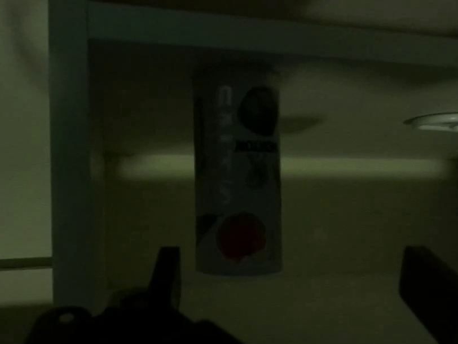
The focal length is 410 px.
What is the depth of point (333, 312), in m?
0.575
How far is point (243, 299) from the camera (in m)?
0.547
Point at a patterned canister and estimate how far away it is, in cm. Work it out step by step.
Pixel: (237, 169)
Edges: (235, 65), (239, 275)
Size in pixels = sqrt((239 - 235)^2 + (275 - 65)^2) = 210 px
Actual size: about 8.9 cm
Distance from the camera = focal length * actual size / size in pixels = 410 * 8.9 / 210 = 17.4 cm
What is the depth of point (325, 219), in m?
0.583
